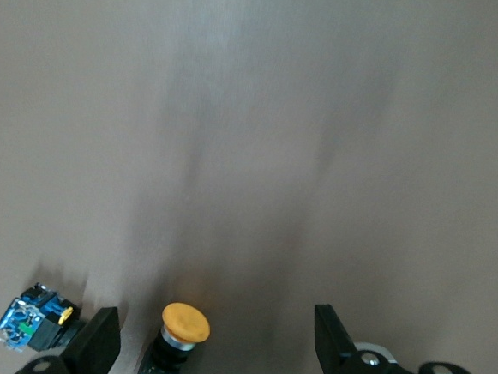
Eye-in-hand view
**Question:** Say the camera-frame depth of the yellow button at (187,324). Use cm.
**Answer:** 23.8 cm

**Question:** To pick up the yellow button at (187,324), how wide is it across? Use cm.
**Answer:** 3.7 cm

